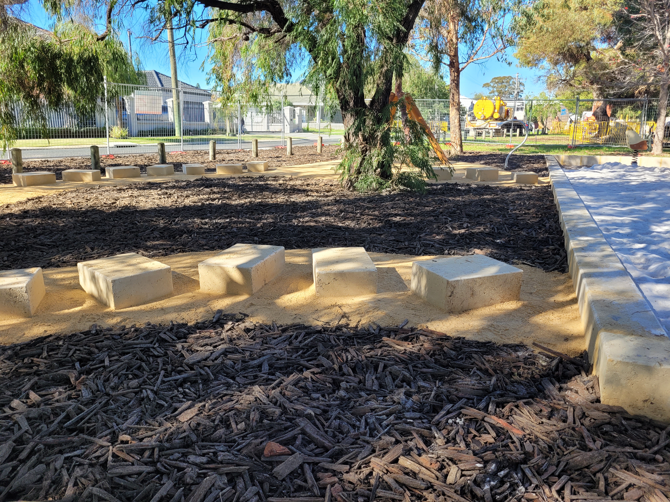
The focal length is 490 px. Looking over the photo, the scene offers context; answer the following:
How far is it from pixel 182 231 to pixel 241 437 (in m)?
4.34

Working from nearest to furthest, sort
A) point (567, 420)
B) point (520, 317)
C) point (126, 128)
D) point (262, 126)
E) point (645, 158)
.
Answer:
point (567, 420), point (520, 317), point (645, 158), point (126, 128), point (262, 126)

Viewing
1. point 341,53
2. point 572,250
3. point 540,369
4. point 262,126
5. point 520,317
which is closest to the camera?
point 540,369

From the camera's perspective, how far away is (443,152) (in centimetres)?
1434

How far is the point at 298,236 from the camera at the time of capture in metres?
5.93

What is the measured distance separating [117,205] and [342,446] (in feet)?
22.9

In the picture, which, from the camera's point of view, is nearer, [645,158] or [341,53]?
[341,53]

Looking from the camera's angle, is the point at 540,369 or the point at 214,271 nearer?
the point at 540,369

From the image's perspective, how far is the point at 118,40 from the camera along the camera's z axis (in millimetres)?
10141

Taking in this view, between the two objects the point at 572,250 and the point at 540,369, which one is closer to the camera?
the point at 540,369

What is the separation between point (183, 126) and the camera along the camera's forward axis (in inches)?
786

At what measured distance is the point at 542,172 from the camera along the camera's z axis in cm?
1334

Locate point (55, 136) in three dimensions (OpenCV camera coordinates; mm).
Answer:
(-10954, -4507, 19156)

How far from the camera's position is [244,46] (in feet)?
37.6

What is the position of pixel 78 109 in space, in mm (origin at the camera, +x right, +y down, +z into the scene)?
(-5880, -3238, 11203)

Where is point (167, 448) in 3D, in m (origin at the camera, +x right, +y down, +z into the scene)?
(-0.73, 0.86, 2.13)

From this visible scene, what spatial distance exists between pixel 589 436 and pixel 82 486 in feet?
7.09

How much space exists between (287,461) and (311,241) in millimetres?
3831

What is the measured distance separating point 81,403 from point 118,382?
24cm

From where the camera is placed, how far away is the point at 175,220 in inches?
267

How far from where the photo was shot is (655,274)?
423 cm

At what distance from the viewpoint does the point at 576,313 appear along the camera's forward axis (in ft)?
11.8

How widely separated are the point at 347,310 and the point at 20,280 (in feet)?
8.05
